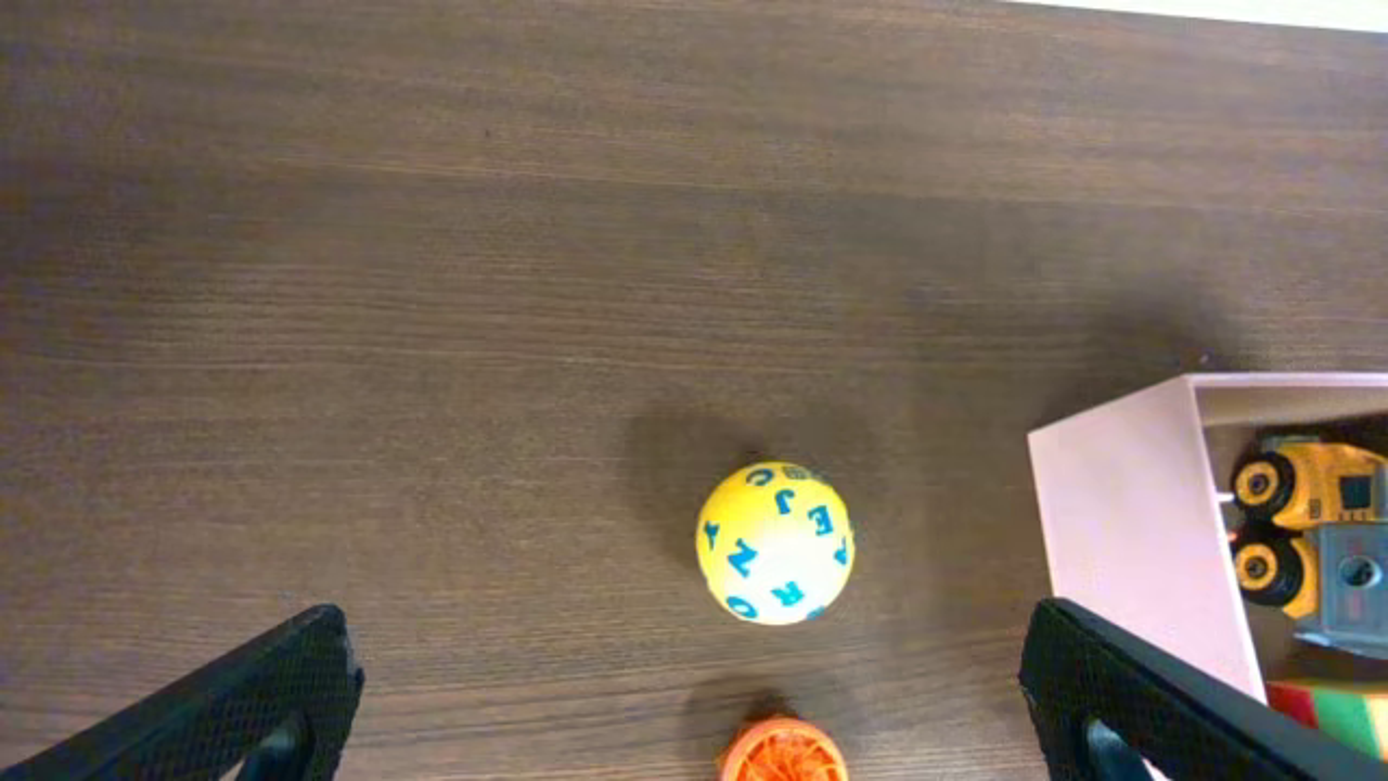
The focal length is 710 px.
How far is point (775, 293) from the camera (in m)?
0.37
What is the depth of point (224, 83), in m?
0.36
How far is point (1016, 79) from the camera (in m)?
0.44
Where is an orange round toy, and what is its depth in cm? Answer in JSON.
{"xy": [784, 749], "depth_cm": 28.8}
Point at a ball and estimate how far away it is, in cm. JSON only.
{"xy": [773, 539], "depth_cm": 27.1}
